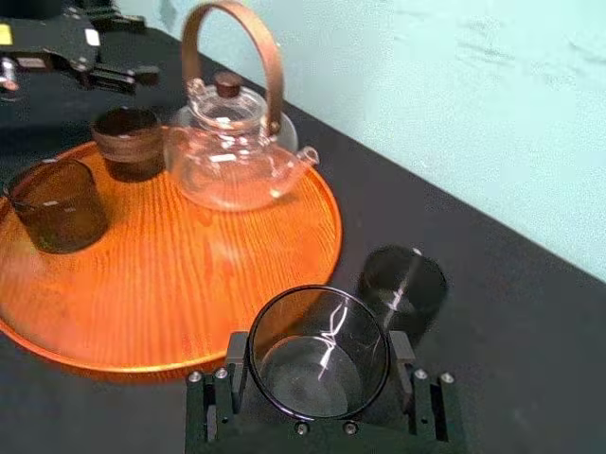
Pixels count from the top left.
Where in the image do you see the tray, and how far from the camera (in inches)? (x=189, y=285), 12.6 inches
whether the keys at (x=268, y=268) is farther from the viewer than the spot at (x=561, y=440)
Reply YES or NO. Not visible.
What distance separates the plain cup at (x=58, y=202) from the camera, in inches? 11.7
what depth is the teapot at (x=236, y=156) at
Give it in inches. 13.9
